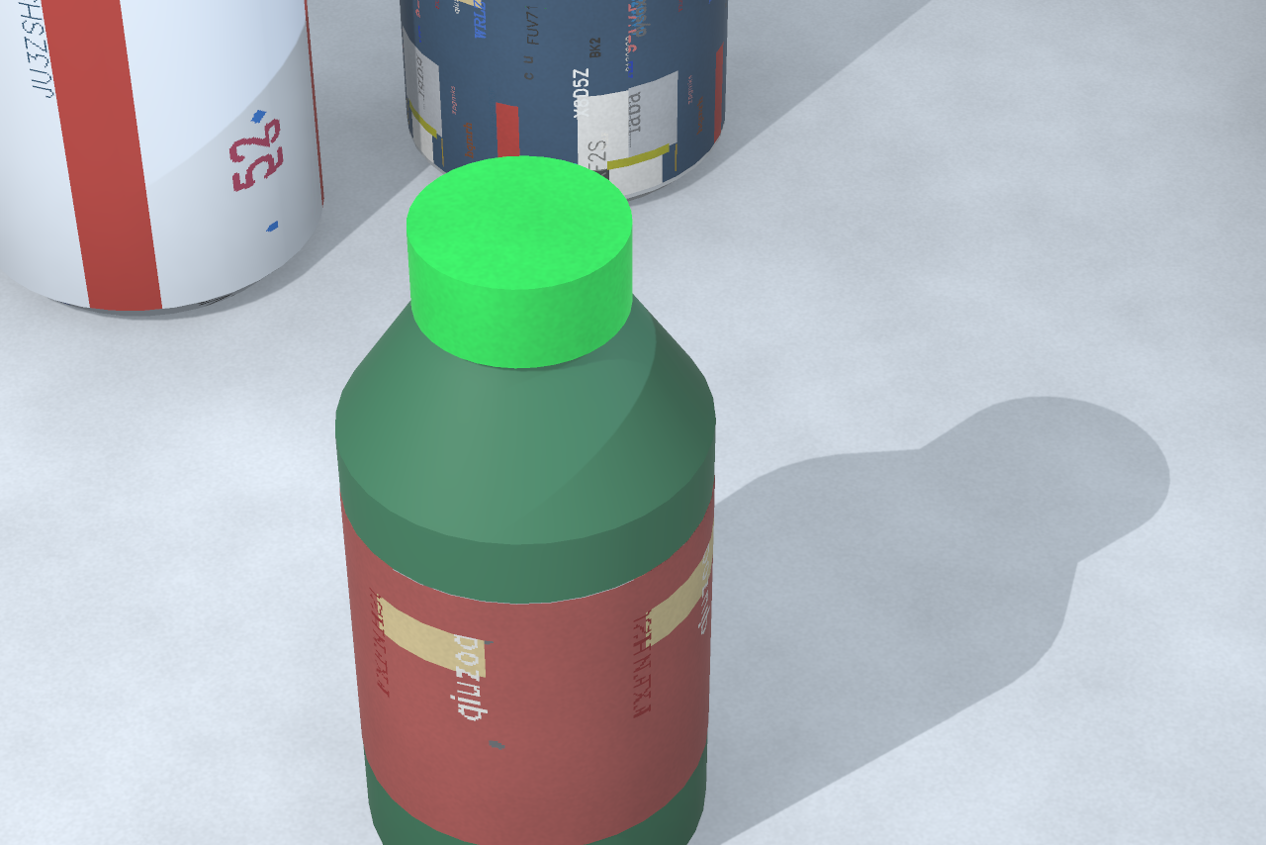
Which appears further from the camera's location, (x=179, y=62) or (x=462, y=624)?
(x=179, y=62)

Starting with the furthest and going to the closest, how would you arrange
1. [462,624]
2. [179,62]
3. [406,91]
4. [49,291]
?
[406,91], [49,291], [179,62], [462,624]

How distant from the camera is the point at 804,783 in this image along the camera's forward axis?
17.21 inches

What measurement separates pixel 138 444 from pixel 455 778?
12.8 centimetres

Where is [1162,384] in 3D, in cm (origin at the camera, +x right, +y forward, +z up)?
(9.8, 51.3, 0.7)

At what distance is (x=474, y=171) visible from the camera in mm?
374

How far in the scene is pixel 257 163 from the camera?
0.512m

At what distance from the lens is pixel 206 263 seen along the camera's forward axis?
51.7 cm

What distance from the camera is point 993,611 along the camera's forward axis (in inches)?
18.37

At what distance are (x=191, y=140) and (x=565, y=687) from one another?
160 mm

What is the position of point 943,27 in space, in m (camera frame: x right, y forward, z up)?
(0.068, 0.607, 0.087)

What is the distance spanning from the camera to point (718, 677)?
455mm

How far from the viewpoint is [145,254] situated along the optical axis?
512mm

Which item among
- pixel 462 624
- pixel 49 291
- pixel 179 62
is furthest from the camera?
pixel 49 291

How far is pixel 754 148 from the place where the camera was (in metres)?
0.571

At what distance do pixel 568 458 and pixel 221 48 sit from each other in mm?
158

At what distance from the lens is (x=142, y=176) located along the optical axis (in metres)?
0.501

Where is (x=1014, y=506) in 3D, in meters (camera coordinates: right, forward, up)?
(0.067, 0.487, -0.015)

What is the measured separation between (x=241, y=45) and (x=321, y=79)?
0.097m

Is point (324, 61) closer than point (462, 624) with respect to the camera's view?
No

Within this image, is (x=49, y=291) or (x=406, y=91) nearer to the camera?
(x=49, y=291)

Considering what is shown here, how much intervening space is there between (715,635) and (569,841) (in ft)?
0.216

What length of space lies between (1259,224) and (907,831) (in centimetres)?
18.0
